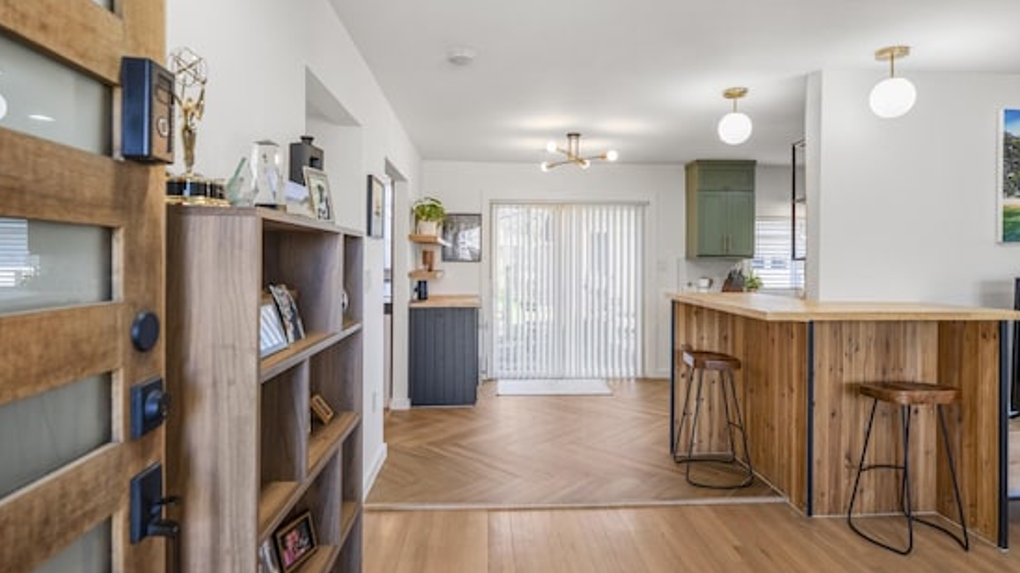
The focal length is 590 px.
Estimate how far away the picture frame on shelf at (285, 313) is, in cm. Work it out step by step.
Opposite edges: (279, 283), (300, 340)
True span ≈ 14.9 cm
Span in pixels = sqrt((300 - 279)^2 + (340 - 283)^2) = 61 px
Distance = focal length * true span / span in pixels = 590 * 14.9 / 61 = 144.1 cm
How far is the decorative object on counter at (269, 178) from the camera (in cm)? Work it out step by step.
Opposite edges: (265, 139), (270, 207)
True span ≈ 15.3 cm
Span in pixels = sqrt((270 - 265)^2 + (207 - 139)^2) = 68 px
Distance = focal length * true span / span in pixels = 590 * 15.3 / 68 = 132.8 cm
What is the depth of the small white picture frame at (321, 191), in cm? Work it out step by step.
Opposite edges: (315, 168), (323, 220)
True span ≈ 16.4 cm
Span in pixels = sqrt((323 - 315)^2 + (220 - 168)^2) = 53 px
Distance = focal length * true span / span in pixels = 590 * 16.4 / 53 = 182.6 cm
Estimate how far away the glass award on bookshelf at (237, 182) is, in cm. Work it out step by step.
Opposite edges: (243, 157), (245, 206)
True span ≈ 10.2 cm
Span in pixels = sqrt((245 - 243)^2 + (206 - 157)^2) = 49 px
Distance = focal length * true span / span in pixels = 590 * 10.2 / 49 = 122.8 cm
